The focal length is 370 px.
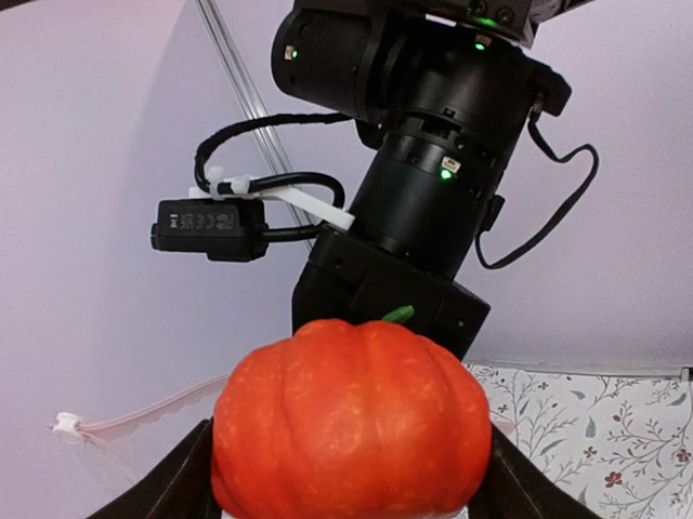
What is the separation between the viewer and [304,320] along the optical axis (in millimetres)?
147

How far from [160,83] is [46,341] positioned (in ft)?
1.64

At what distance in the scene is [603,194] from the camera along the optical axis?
352 mm

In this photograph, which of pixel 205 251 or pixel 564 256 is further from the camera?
pixel 564 256

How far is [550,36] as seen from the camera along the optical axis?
31.1 cm

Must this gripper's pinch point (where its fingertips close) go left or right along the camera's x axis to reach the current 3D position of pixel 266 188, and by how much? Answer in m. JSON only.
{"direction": "left", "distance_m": 0.030}

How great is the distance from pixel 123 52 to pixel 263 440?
2.457 feet

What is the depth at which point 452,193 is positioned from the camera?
0.442 feet

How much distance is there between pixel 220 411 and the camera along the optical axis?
7.6 cm

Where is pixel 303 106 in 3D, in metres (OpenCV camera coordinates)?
(-0.071, -0.268, 0.628)

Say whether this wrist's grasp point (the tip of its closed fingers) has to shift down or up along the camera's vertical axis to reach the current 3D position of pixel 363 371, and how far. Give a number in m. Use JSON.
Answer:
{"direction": "up", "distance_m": 0.027}

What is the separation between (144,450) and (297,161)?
2.006ft

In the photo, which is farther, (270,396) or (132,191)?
(132,191)

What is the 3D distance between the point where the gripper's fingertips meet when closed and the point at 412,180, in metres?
0.10

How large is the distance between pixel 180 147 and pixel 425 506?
0.68 m

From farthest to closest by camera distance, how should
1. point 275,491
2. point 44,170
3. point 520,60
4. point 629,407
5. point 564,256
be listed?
point 44,170 > point 564,256 > point 629,407 > point 520,60 > point 275,491

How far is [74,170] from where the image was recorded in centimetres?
49.0

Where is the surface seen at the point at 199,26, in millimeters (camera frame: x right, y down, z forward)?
(-305, -486, 642)

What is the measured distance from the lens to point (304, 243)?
76.2cm

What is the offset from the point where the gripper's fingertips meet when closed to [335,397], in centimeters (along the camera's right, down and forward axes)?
(-0.2, -2.4, -2.6)

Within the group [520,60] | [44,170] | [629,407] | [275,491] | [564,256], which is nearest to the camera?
[275,491]

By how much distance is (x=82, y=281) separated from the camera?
489mm

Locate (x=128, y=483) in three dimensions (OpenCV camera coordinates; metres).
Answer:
(-0.369, 0.394, 0.475)

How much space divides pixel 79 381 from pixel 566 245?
740mm

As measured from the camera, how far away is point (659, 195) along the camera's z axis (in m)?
0.30

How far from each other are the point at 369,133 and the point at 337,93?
0.096ft

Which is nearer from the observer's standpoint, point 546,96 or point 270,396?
point 270,396
